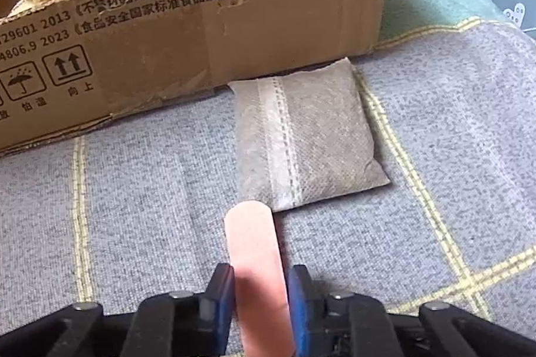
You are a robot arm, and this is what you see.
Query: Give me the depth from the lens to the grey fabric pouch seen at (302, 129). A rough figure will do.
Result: Somewhere near 8in.
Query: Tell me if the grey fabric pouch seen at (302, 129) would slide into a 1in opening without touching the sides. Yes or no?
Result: No.
